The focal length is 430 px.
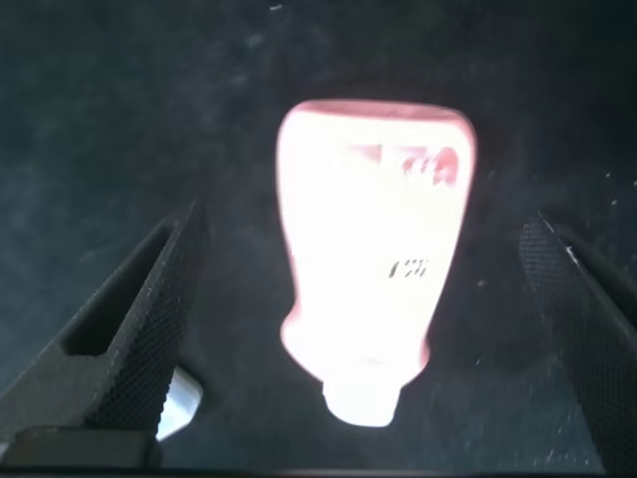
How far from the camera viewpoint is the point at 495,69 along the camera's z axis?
0.12 m

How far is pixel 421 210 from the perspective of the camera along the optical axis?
111 millimetres

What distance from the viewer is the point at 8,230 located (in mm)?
161

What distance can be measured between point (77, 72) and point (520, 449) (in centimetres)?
22.4

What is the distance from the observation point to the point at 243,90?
129 mm

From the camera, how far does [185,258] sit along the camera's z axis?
107 mm

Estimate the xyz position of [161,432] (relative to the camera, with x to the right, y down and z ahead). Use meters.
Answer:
(-0.069, 0.085, 0.191)

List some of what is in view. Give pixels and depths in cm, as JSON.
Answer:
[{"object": "tube", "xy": [373, 287], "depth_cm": 12.4}]

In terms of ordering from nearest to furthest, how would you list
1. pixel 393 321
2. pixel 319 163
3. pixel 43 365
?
1. pixel 43 365
2. pixel 319 163
3. pixel 393 321

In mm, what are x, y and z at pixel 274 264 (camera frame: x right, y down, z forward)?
(-16, 9, 156)

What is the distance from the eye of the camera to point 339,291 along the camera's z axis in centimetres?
12.7

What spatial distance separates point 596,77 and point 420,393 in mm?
129

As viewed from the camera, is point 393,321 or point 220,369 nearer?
point 393,321

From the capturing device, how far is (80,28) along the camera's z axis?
12.7 cm

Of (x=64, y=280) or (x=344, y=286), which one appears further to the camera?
(x=64, y=280)

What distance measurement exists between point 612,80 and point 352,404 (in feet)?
0.43

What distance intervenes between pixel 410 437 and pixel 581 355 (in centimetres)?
11.6

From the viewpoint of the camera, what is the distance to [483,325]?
0.16 meters
